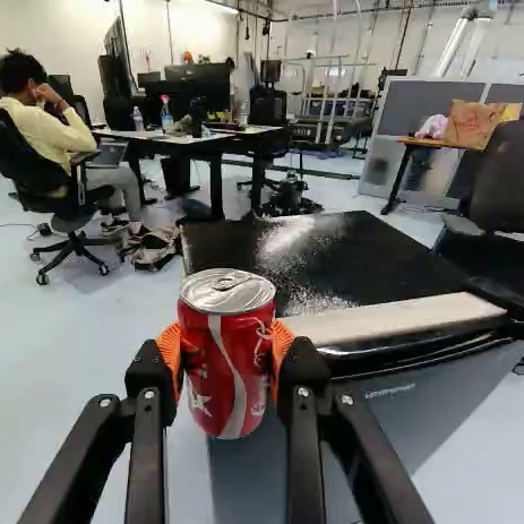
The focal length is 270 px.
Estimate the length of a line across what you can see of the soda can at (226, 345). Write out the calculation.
True size ≈ 11.2 cm
Endpoints: (226, 268), (226, 438)
Apparent size = 438 - 268 = 170 px
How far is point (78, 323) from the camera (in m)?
1.496
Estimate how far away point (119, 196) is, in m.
2.001
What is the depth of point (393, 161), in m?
3.067
